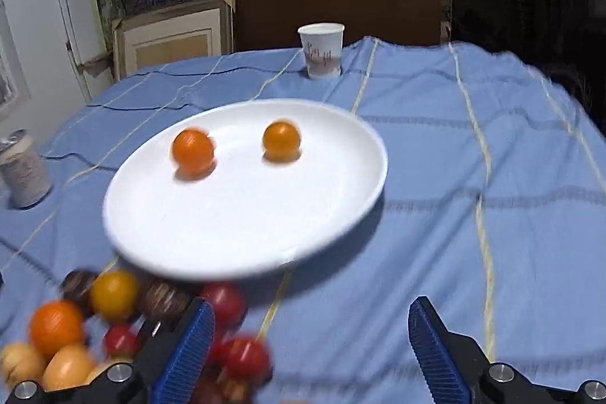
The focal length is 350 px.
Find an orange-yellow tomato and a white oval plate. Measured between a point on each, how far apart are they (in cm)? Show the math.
Orange-yellow tomato: at (280, 137), depth ≈ 32.8 cm
White oval plate: at (255, 217), depth ≈ 29.0 cm
Gap in the image plane ≈ 7.7 cm
Depth gap = 32.8 - 29.0 = 3.8 cm
Straight-line distance = √(gap in the image plane² + depth gap²) = √(7.7² + 3.8²) = 8.6 cm
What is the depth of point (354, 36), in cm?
123.8
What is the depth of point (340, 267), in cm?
25.1
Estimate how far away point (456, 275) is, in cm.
22.9
